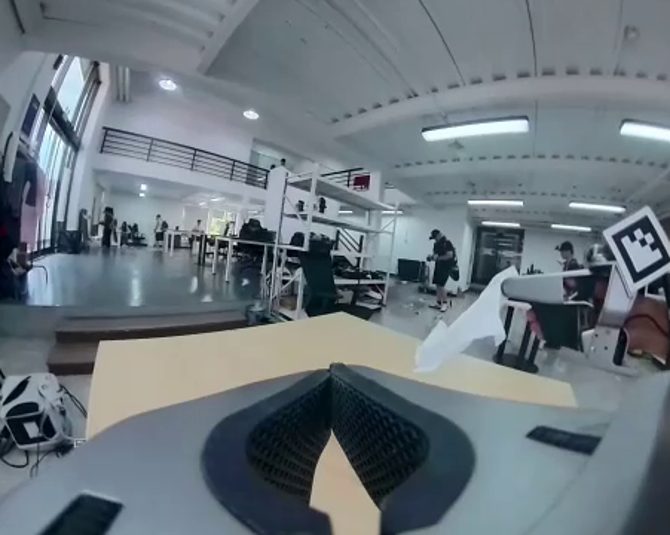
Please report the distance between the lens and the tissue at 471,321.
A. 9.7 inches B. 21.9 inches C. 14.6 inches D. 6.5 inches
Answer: A. 9.7 inches
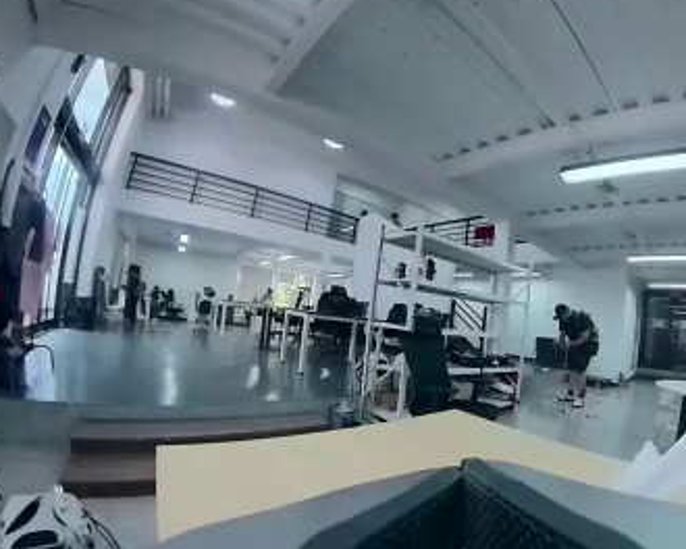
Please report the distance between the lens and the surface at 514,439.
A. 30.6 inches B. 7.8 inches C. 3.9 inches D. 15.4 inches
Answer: A. 30.6 inches
